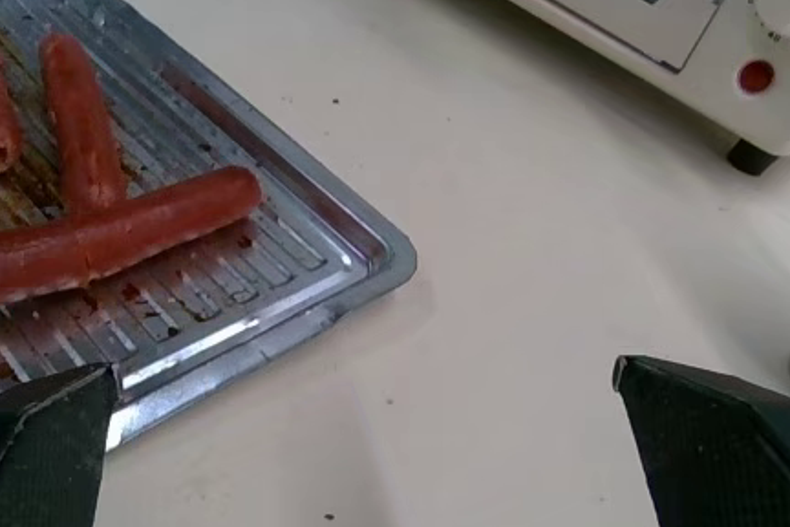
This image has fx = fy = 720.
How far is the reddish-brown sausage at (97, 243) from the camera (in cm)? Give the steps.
Actual span ~ 1.7 cm
Opposite edges: (89, 213), (106, 275)
Span in pixels = sqrt((106 - 89)**2 + (275 - 213)**2) = 64 px
Depth = focal length * actual span / span in pixels = 720 * 1.7 / 64 = 19.1 cm
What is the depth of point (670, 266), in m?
0.281
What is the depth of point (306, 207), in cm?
24.1
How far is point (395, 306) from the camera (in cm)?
22.4
